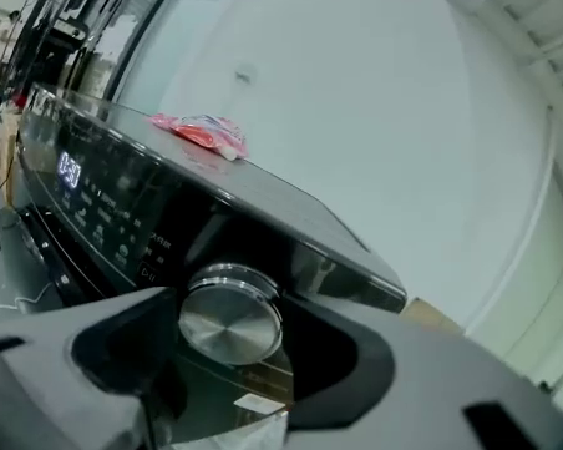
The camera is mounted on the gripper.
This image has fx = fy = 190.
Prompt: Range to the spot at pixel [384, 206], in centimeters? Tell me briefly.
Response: Depth: 83.5 centimeters.

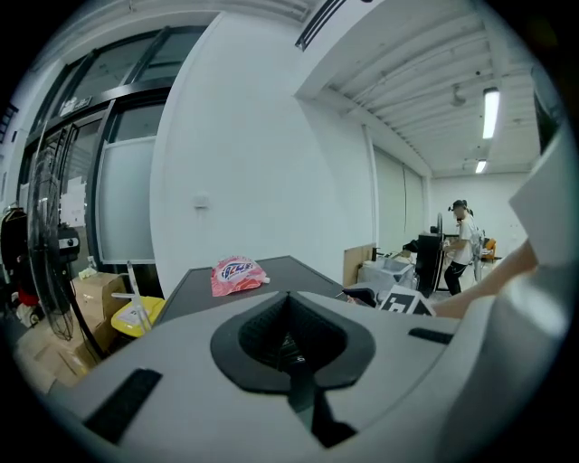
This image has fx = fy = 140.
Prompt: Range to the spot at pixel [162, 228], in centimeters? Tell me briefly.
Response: Depth: 74.0 centimeters.

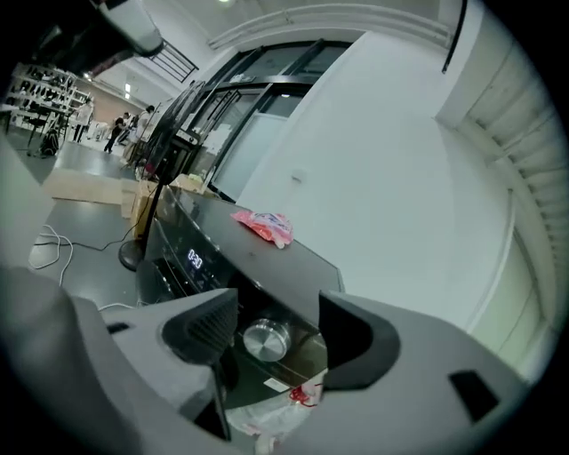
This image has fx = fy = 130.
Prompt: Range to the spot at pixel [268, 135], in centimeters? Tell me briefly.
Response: Depth: 148.7 centimeters.

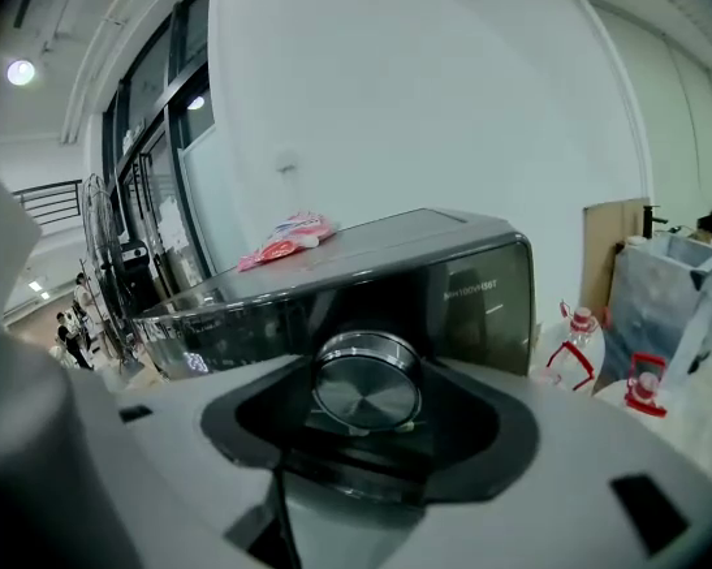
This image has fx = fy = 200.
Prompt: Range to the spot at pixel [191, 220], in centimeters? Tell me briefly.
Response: Depth: 144.7 centimeters.

